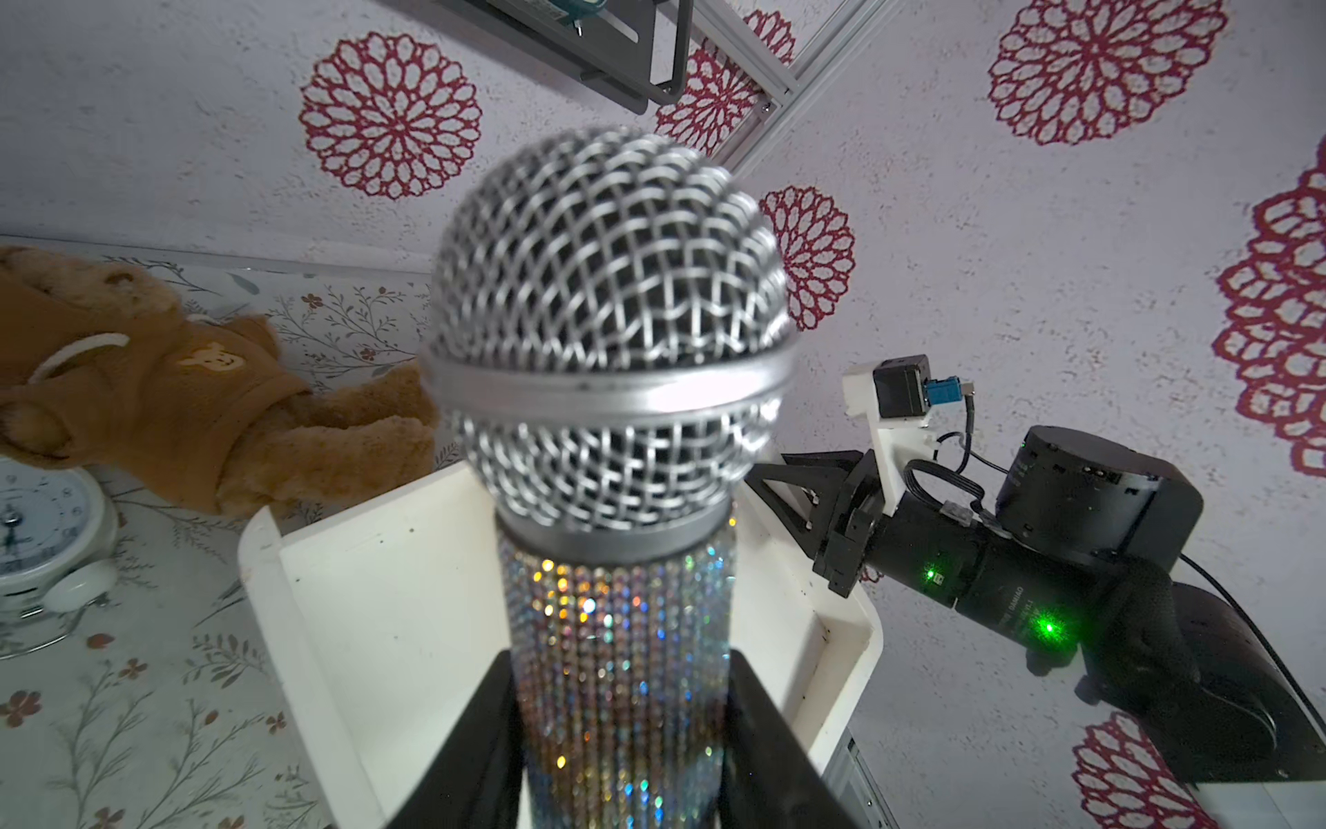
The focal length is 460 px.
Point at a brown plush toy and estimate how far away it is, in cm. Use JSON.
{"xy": [135, 387], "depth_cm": 30.0}
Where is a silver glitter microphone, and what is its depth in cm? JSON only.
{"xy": [610, 355], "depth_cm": 5.2}
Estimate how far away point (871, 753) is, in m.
0.719
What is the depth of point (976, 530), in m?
0.293
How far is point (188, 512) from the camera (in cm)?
35.4
